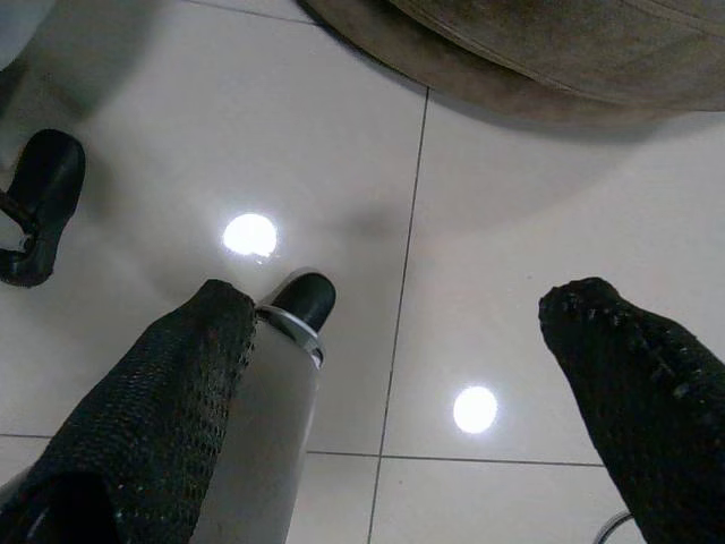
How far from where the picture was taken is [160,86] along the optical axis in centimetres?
55.1

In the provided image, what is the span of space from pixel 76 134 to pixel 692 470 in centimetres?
64.5

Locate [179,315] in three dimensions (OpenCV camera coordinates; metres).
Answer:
(-0.033, 0.009, 0.082)

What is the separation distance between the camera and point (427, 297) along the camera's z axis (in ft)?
2.020

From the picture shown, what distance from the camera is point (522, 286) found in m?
0.634

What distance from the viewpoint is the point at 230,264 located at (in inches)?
22.78

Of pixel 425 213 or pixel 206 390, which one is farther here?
pixel 425 213

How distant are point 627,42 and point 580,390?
32.1 cm

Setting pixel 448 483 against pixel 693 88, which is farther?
pixel 448 483

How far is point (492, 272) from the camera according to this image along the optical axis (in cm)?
62.5

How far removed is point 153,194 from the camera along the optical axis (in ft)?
1.830

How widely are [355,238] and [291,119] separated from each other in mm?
169

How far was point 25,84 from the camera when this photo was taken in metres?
0.534

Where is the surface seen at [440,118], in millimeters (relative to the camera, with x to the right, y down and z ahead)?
(104, -193, 593)

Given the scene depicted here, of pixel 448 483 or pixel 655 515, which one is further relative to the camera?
pixel 448 483

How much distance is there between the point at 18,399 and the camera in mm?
569

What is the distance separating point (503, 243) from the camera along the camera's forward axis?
2.043ft

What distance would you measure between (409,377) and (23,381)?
488 mm

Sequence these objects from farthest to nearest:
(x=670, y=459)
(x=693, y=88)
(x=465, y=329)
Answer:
(x=465, y=329) → (x=693, y=88) → (x=670, y=459)

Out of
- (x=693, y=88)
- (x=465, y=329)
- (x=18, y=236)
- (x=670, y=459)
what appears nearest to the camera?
(x=670, y=459)

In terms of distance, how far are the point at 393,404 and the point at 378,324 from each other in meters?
0.112

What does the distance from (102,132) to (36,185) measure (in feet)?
0.310

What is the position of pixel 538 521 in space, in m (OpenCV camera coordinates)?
(0.264, 0.376, 0.670)
